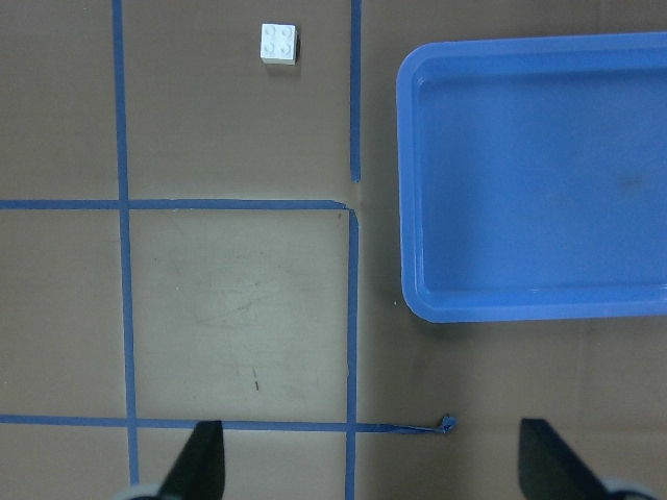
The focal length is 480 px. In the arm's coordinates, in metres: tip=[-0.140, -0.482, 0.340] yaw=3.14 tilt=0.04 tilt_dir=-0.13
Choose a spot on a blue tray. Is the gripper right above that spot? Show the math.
Blue tray: at (534, 138)
Spot straight below the gripper: (360, 273)
Offset right in the picture ≈ 0.173 m
Offset up in the picture ≈ 0.135 m
Picture right, in the arm's axes = (cos(yaw), sin(yaw)) = (cos(3.14), sin(3.14)) = (-1.000, 0.002)
Picture up, in the arm's axes = (-sin(yaw), cos(yaw)) = (-0.002, -1.000)
Move = offset right × picture right + offset up × picture up = 0.173 × (-1.000, 0.002) + 0.135 × (-0.002, -1.000) = (-0.173, -0.135) m
Target = tip + move = (-0.140, -0.482) + (-0.173, -0.135) = (-0.313, -0.617) m
Length of the move = √((-0.173)² + (-0.135)²) = 0.219 m
Lined up (within 0.02 m)? 0.219 ≥ 0.02, so no
